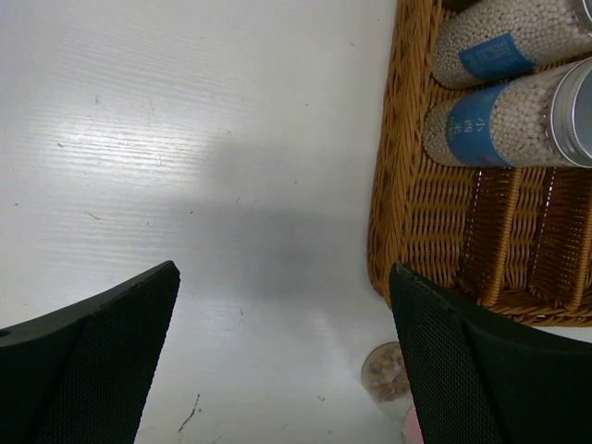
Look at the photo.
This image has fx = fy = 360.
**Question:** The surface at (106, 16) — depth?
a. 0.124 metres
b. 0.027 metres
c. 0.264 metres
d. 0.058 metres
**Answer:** c

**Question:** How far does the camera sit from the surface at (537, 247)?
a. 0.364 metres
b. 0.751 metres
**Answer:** a

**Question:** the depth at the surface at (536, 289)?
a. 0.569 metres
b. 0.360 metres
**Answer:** b

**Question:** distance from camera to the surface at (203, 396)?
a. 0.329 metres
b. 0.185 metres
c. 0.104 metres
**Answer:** a

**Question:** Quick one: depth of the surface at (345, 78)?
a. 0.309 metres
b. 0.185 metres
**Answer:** a

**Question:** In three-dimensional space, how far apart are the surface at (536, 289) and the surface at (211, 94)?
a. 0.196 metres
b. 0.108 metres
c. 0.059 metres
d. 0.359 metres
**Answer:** d

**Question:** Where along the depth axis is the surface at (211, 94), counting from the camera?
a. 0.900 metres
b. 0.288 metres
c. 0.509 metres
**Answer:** b

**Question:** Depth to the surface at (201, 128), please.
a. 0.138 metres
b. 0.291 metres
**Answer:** b

